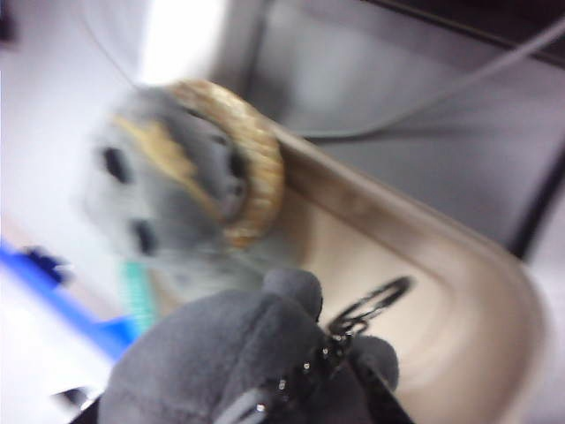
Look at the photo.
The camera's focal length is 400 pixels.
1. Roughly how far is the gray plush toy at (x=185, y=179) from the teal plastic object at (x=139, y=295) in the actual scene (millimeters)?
Measured in 3D, the distance from the gray plush toy at (x=185, y=179) to the teal plastic object at (x=139, y=295) is 52 millimeters.
